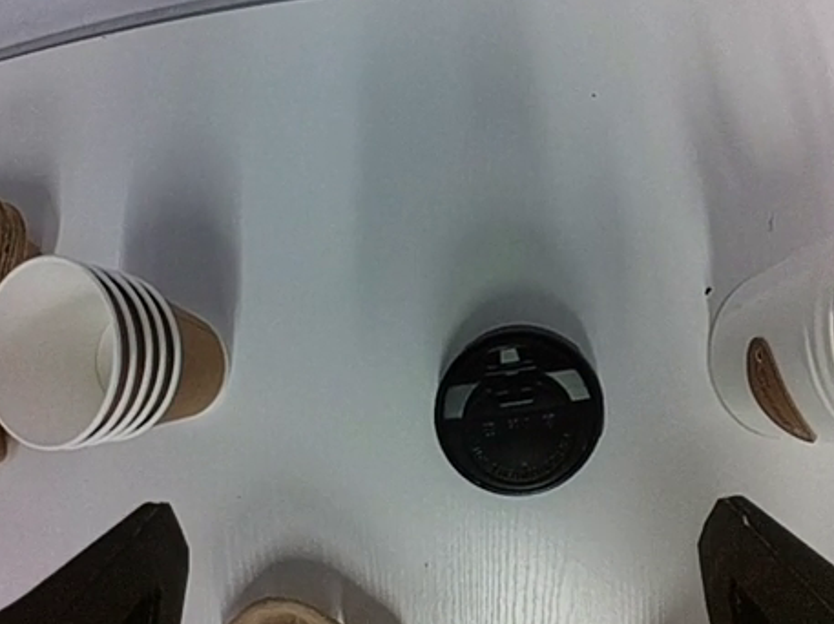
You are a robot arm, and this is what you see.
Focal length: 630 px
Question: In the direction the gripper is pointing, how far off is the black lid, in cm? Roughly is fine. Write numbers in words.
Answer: eighteen centimetres

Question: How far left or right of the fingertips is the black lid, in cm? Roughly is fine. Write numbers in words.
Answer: right four centimetres

